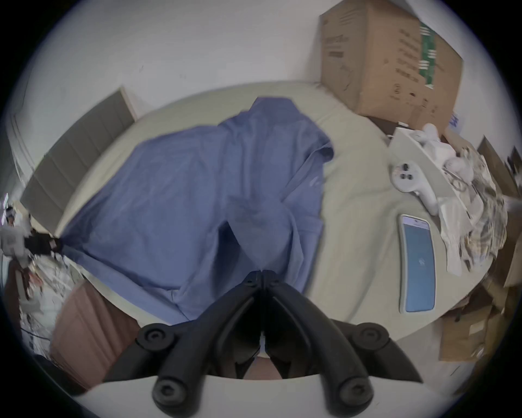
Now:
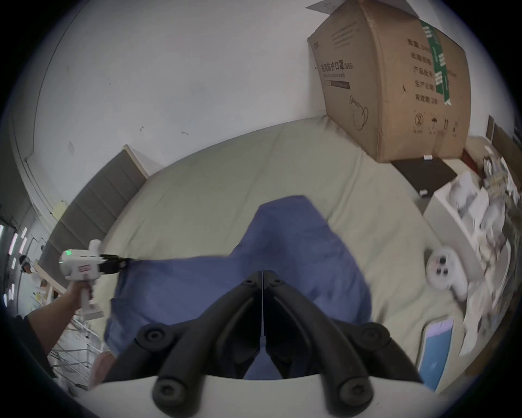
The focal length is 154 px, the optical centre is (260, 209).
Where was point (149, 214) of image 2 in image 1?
[137, 138]
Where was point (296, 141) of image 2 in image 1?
[286, 91]
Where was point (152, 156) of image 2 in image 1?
[145, 98]
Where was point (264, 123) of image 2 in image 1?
[260, 78]
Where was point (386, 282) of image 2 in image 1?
[352, 173]
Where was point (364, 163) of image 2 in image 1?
[342, 111]
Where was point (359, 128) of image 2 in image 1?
[344, 89]
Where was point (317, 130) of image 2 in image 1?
[308, 88]
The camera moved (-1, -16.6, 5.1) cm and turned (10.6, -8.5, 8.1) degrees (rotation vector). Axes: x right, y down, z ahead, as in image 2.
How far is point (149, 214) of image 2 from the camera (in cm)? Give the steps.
In image 1: (137, 138)
Lens distortion: too large to triangulate
Estimated depth ≈ 58.0 cm
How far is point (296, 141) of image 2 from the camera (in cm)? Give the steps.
In image 1: (286, 91)
Lens distortion: too large to triangulate
Estimated depth ≈ 59.6 cm
